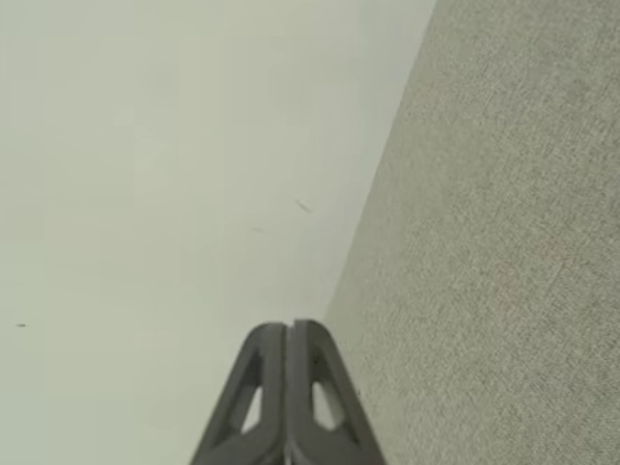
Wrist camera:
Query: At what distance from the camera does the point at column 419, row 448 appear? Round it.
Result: About 29 cm from the camera.
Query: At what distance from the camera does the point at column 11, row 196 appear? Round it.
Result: About 54 cm from the camera.
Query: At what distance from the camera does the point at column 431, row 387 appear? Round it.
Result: About 30 cm from the camera.
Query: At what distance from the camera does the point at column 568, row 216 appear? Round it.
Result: About 24 cm from the camera.
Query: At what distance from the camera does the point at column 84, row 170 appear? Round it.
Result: About 54 cm from the camera.
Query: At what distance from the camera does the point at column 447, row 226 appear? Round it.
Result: About 34 cm from the camera.
